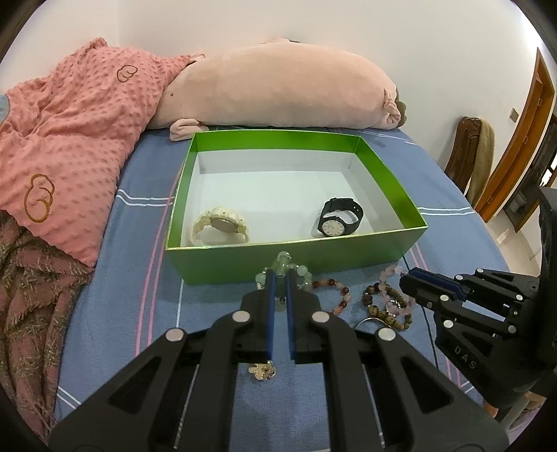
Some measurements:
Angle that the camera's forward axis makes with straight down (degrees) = 40
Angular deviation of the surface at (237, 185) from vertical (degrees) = 89
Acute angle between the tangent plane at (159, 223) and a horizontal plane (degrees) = 0
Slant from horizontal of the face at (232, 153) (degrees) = 86
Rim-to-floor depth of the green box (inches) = 2.7
